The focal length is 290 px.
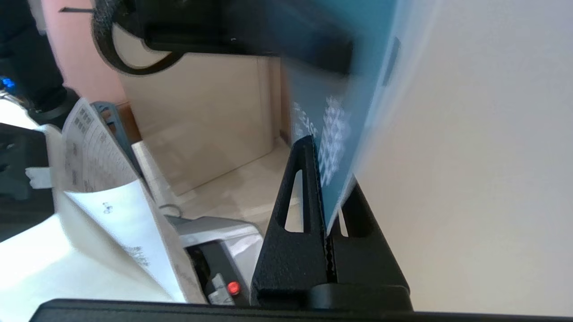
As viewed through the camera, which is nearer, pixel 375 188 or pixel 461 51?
pixel 461 51

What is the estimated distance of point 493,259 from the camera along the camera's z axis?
43.8cm

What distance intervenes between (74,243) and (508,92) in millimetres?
423

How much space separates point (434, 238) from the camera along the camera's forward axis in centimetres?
52.9

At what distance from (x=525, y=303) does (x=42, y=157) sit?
2.080 ft

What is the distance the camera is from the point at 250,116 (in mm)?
1006

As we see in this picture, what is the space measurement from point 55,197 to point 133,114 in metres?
0.626

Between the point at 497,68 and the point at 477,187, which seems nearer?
the point at 497,68

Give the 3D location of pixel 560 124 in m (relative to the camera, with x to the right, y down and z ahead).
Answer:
(0.275, -0.038, 0.281)

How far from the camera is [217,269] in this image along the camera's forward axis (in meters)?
0.705

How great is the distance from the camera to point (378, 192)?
1.983ft

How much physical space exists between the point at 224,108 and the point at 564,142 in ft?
2.660

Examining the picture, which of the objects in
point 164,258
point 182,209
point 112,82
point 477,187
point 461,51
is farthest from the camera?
point 182,209

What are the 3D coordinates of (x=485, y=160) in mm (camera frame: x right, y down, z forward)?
(258, -3, 365)

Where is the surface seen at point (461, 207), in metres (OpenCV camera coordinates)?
(0.272, 0.069, 0.437)

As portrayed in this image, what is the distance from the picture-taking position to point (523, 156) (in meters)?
0.324

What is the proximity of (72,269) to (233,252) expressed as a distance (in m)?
0.533

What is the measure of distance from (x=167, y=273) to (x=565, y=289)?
490mm

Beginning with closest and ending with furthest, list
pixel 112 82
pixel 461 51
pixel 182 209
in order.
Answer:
pixel 461 51 → pixel 112 82 → pixel 182 209

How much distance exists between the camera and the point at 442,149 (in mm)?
413

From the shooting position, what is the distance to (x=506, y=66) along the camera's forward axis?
0.963 feet

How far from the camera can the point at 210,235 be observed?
2.411 ft

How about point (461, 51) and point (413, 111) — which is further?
point (413, 111)
